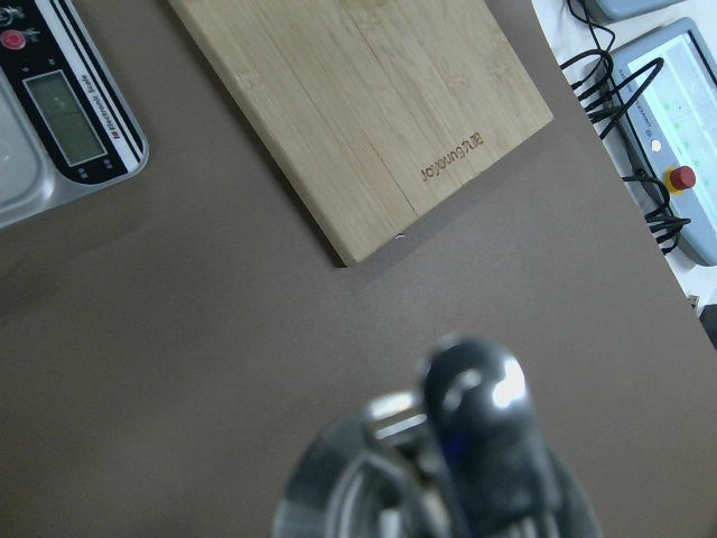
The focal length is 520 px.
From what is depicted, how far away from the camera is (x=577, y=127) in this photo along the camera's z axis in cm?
48.8

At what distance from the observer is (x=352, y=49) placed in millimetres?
382

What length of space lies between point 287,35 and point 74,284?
0.22m

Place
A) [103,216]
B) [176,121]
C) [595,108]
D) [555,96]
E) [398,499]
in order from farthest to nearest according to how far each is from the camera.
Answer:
[595,108], [555,96], [176,121], [103,216], [398,499]

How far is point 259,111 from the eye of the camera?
346 millimetres

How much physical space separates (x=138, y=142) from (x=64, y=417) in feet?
0.53

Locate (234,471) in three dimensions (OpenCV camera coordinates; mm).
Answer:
(-77, 126, 320)

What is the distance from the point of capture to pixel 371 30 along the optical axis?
1.284 ft

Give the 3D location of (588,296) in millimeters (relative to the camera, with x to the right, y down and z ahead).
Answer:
(204, 26, 462)

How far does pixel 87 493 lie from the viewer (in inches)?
11.30

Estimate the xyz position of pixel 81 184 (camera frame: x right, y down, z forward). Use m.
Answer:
(-0.156, -0.047, 0.290)

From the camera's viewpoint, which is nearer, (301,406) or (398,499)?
(398,499)

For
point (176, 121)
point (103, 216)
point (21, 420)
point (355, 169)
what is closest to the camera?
point (21, 420)

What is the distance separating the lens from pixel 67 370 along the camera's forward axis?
29.2cm

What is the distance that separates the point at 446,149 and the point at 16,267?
297mm

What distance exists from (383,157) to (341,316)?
0.12 meters

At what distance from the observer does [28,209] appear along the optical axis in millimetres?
267

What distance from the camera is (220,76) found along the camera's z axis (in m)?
0.35

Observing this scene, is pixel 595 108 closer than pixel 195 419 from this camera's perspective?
No

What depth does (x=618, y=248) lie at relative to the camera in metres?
0.49

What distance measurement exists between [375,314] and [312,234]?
2.89 inches

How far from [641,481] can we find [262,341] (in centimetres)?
36.1
